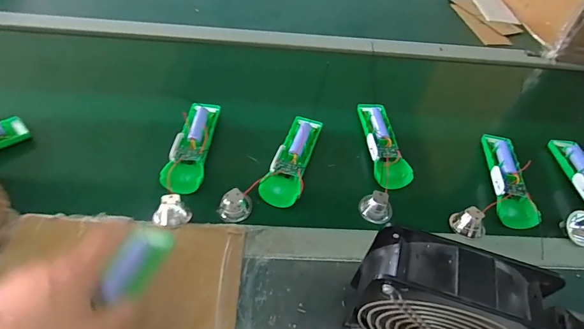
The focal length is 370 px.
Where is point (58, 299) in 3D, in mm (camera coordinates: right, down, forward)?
(-164, 96, 258)

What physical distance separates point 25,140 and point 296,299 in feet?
1.377

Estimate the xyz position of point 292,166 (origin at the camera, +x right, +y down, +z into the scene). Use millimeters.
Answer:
(0, 3, 481)

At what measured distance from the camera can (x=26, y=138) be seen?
496 millimetres

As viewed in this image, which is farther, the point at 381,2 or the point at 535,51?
the point at 381,2

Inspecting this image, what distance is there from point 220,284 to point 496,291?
0.264 meters

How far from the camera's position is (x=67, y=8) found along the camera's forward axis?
710mm

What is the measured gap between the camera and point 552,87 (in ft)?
2.516

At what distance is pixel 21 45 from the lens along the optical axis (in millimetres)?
694

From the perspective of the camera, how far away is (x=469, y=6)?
0.737 metres

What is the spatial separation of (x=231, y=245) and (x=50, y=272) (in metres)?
0.188

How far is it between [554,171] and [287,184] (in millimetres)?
391

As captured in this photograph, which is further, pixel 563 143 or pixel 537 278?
pixel 563 143

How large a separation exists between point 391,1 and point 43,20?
705 millimetres

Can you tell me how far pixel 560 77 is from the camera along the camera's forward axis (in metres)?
0.759

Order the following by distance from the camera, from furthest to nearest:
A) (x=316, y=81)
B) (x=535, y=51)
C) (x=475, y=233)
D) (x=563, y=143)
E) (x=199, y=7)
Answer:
(x=316, y=81) → (x=199, y=7) → (x=535, y=51) → (x=563, y=143) → (x=475, y=233)

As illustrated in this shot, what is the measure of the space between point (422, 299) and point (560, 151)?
38.8 cm

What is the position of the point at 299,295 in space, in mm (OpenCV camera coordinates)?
(8, 144, 402)

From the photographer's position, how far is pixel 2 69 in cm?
71.6

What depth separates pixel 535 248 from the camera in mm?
432

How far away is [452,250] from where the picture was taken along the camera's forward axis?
287mm

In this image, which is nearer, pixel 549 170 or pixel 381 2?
pixel 549 170

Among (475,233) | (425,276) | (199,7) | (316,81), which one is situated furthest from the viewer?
(316,81)
